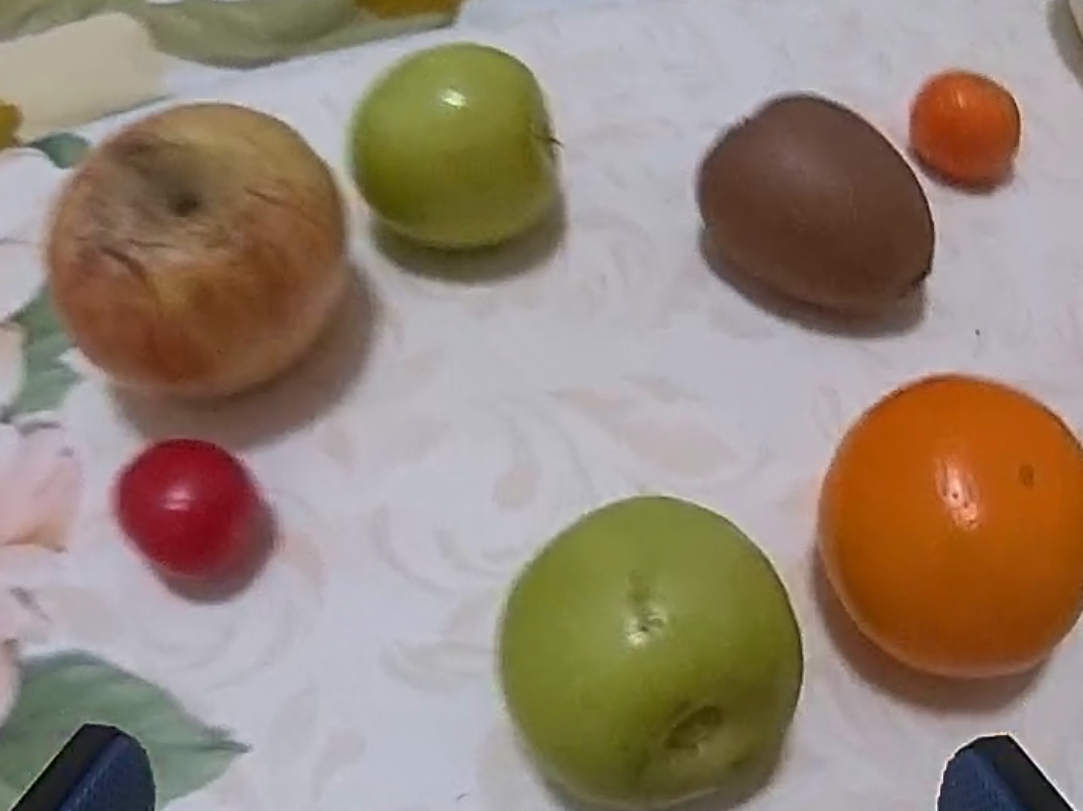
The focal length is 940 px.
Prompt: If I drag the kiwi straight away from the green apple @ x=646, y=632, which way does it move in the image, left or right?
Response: Right.

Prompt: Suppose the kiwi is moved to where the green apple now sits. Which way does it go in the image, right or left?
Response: Left.

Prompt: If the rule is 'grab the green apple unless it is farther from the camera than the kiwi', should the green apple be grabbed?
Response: Yes.

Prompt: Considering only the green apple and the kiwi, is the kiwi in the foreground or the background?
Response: The background.

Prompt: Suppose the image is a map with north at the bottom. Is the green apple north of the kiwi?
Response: Yes.

